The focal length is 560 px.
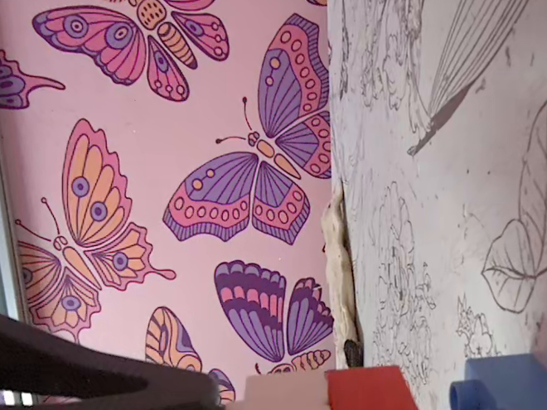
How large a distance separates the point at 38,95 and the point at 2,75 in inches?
1.49

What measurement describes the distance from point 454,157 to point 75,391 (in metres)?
0.144

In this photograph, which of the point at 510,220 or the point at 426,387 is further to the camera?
the point at 426,387

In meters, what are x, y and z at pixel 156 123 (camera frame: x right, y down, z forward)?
(-0.127, -0.085, 0.751)

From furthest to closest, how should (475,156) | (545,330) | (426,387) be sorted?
(426,387) > (475,156) > (545,330)

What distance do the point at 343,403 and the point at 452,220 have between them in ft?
0.360

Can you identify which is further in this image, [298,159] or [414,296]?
[298,159]

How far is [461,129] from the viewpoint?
0.200 metres

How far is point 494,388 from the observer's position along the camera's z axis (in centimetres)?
12.7

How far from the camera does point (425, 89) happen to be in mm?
250

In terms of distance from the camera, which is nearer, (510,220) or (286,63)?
(510,220)

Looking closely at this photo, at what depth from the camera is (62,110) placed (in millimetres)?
752

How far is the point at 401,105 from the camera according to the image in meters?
0.299

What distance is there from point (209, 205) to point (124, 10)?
220mm

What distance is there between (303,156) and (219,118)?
108mm

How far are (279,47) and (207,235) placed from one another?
23.6cm

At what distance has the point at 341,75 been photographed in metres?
0.545

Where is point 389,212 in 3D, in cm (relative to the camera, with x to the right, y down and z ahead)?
(7.2, 0.4, 33.7)

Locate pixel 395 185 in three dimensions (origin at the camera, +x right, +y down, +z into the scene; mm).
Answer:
(70, -10, 315)

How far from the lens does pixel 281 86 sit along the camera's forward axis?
0.744 meters

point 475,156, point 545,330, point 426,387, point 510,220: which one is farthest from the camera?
point 426,387

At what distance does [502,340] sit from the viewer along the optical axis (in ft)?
0.527

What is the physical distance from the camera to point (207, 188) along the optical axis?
2.495 ft
